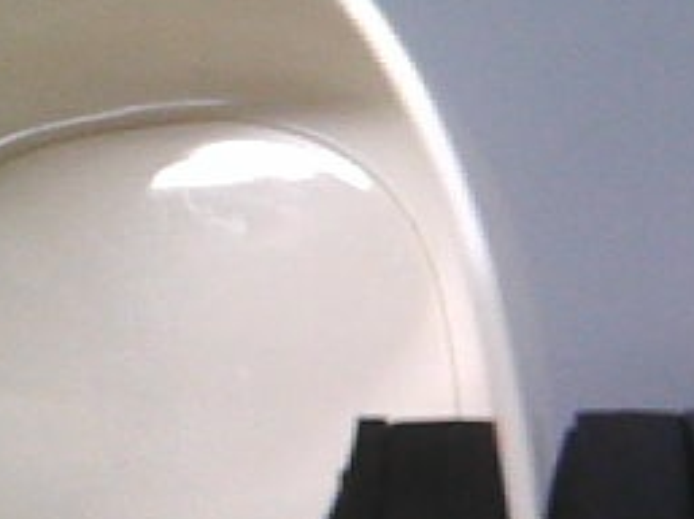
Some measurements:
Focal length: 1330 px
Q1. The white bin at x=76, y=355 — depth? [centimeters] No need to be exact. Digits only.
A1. 21

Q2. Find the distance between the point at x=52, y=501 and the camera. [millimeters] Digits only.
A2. 204

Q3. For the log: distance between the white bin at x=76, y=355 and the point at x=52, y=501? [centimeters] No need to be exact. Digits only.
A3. 2

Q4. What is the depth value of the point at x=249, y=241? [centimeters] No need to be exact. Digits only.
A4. 20

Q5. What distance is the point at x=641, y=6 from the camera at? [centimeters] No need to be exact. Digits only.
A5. 135

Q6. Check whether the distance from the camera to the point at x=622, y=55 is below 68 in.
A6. Yes.

